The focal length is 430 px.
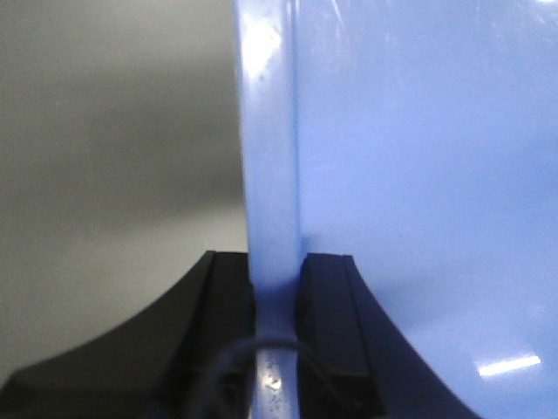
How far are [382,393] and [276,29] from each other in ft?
0.222

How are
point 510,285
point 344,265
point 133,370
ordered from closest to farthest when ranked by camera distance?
point 133,370, point 344,265, point 510,285

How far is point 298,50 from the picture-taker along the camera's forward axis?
0.124 meters

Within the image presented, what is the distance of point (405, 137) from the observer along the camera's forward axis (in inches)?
5.15

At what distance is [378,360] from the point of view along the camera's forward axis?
71 mm

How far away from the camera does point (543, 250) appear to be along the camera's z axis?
152 mm

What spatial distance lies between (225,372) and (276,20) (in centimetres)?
6.7

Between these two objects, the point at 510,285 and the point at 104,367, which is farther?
the point at 510,285

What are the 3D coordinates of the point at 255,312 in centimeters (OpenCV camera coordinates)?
(-0.3, 2.8, 9.8)

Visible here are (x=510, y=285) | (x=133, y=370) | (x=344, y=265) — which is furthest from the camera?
(x=510, y=285)

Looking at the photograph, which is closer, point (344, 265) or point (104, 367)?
point (104, 367)

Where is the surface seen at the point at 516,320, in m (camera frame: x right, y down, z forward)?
(0.091, 0.048, 0.159)

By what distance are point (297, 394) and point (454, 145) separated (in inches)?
3.37

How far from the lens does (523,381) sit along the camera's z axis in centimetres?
16.7

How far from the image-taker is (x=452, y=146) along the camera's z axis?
0.133 m

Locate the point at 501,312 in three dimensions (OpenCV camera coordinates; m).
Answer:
(0.084, 0.044, 0.156)

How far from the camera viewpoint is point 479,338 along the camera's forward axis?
0.158 m

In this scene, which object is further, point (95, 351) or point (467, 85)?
point (467, 85)

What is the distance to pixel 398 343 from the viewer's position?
0.253 ft

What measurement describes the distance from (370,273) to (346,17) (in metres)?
0.080

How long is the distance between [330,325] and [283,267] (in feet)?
0.077

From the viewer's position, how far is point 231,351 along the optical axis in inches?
3.08

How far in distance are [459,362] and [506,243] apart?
4.9cm
